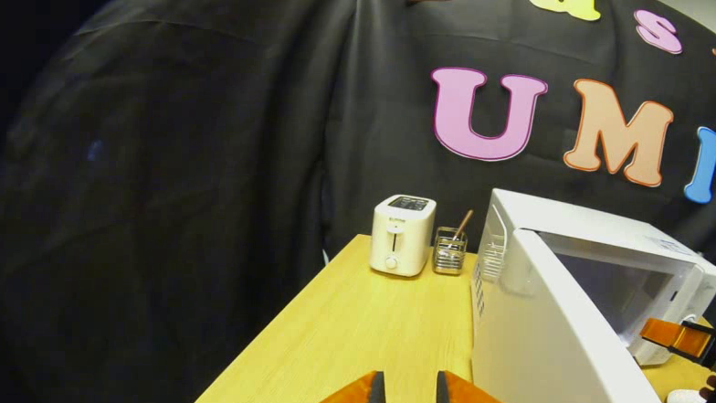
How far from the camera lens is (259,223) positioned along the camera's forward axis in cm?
70.9

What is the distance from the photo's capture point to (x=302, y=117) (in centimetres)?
76.7

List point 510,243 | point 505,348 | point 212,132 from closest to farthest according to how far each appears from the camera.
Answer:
point 505,348
point 510,243
point 212,132

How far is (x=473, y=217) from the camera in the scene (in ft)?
2.540

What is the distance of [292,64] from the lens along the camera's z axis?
0.687 m

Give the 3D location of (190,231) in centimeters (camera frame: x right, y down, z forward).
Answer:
(-32.8, 5.0, 49.8)

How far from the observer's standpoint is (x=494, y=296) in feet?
1.097

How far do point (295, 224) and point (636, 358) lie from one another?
920mm

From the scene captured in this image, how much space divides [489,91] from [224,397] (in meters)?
0.919

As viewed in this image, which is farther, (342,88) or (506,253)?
(342,88)

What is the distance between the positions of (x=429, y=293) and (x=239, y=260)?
1.419ft

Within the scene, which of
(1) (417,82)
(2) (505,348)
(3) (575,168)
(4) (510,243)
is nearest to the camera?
(2) (505,348)

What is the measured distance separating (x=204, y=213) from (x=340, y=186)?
0.434 meters

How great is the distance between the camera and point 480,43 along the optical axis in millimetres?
677

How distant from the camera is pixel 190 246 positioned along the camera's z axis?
49.7 cm

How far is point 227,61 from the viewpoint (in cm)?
49.9

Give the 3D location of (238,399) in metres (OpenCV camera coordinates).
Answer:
(-0.161, 0.253, 0.252)

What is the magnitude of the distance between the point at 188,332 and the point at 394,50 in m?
0.972

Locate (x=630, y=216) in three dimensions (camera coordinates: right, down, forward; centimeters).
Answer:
(76.2, 0.7, 56.2)

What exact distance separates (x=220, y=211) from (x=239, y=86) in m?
0.301

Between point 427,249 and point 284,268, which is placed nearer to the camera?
point 427,249

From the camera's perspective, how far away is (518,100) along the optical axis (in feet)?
2.173
